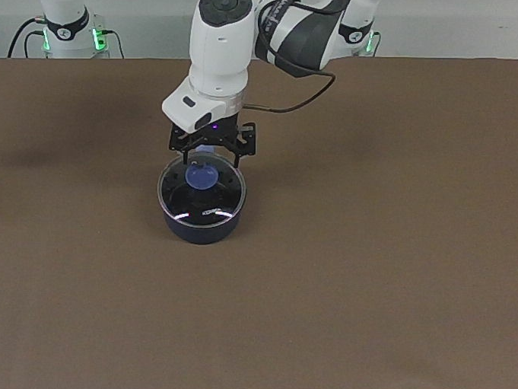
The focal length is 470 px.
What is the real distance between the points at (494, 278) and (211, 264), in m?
0.55
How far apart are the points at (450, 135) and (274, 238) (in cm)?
51.3
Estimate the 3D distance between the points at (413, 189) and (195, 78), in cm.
61.1
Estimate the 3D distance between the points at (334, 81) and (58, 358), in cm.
88.9
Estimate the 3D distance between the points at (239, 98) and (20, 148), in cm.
60.5
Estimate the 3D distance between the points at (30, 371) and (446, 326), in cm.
73.5
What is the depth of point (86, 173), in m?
1.03
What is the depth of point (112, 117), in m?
1.12
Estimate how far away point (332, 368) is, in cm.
80.2
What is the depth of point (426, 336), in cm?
83.2
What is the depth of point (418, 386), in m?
0.78
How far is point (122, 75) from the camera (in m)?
1.21
